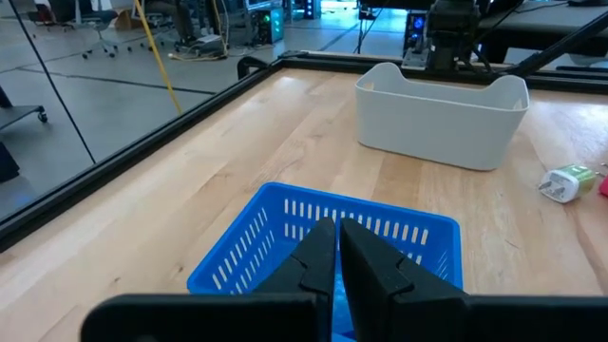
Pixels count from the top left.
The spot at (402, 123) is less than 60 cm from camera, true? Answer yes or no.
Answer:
yes
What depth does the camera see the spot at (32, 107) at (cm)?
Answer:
248.6 cm
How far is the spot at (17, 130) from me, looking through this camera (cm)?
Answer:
238.9 cm
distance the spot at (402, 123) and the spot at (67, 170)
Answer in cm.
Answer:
221.5 cm
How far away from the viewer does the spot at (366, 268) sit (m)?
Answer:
0.073 m
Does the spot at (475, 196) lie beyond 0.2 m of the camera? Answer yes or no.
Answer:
yes
